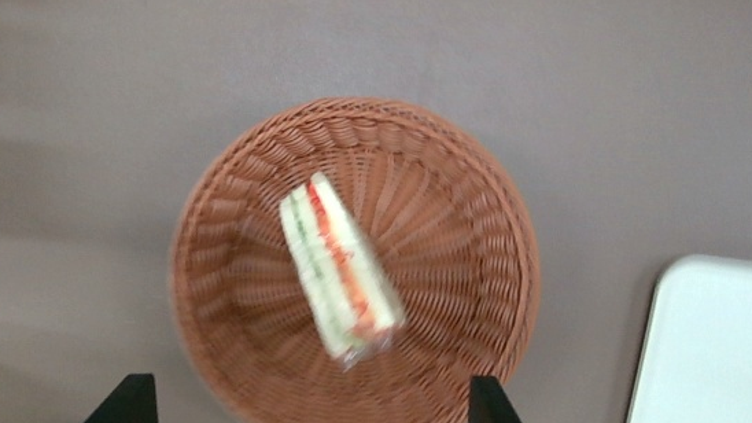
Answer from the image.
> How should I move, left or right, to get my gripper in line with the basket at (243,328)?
Left.
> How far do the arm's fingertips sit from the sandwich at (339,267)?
211 mm.
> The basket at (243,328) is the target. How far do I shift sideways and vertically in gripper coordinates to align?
Left: 86 mm and down: 100 mm.
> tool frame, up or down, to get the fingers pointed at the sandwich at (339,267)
Down.
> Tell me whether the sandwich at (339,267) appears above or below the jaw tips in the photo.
Above.
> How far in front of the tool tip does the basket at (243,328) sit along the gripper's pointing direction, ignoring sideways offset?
294 mm.
